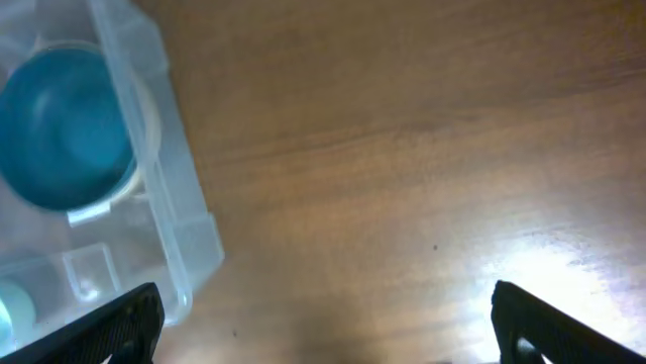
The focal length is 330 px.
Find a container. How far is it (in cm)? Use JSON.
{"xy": [82, 253], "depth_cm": 48.1}
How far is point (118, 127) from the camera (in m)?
0.432
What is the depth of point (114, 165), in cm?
43.6
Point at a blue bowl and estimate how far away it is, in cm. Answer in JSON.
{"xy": [68, 165], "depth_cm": 44.0}
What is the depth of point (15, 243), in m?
0.495
